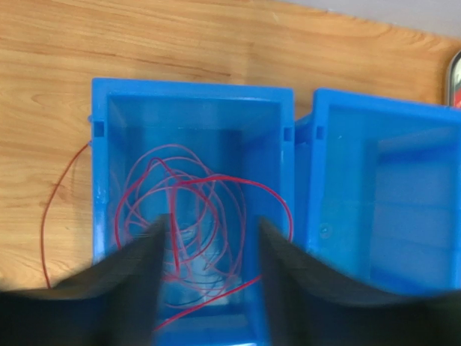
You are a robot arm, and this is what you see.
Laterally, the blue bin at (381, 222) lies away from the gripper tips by 19.2 centimeters to the right.
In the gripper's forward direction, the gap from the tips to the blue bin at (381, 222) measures 12.2 centimeters.
